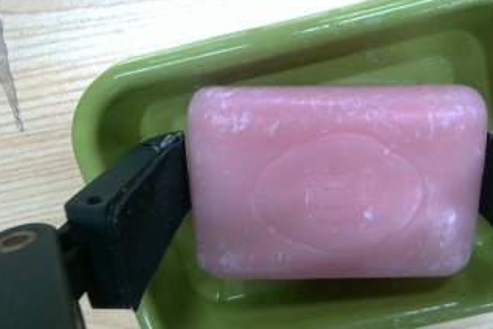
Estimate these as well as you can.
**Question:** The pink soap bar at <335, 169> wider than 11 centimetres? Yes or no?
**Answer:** no

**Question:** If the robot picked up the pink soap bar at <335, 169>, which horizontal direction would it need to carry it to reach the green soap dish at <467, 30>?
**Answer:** right

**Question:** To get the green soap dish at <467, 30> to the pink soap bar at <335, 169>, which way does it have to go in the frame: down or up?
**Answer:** down

